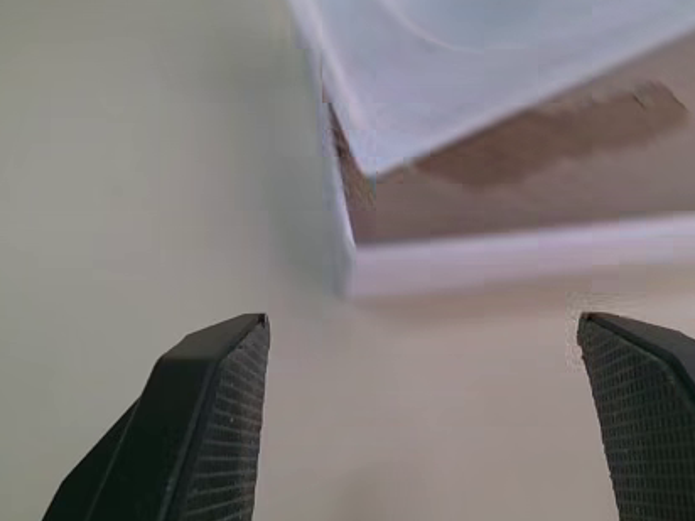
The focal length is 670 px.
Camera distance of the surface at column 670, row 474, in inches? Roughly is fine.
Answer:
3 in
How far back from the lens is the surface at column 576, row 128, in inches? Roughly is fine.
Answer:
7 in
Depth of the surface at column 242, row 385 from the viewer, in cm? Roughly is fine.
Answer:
8 cm
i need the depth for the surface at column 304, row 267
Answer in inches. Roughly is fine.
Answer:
6 in
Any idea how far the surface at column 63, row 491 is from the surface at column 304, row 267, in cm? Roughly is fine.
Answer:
10 cm
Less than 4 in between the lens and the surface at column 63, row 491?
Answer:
yes
